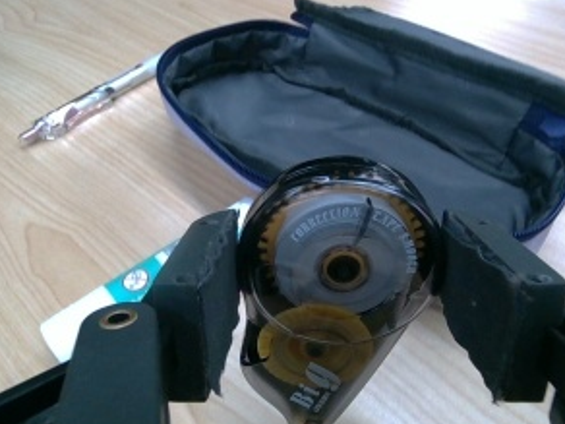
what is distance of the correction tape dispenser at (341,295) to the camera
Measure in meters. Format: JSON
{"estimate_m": 0.088}
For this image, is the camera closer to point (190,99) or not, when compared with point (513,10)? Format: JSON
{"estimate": true}
